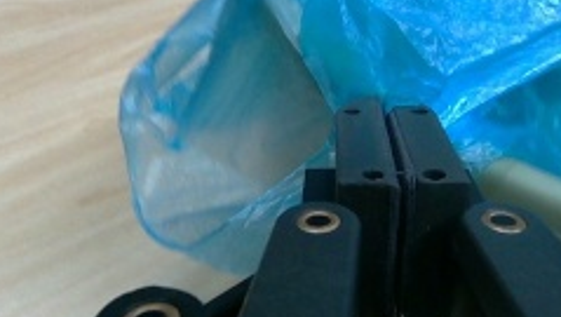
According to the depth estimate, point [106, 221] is 12.5 inches from the camera.
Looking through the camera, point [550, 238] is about 2.6 inches away.
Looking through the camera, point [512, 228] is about 2.8 inches away.
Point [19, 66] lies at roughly 15.7 inches from the camera.
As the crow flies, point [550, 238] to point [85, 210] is 11.7 inches.
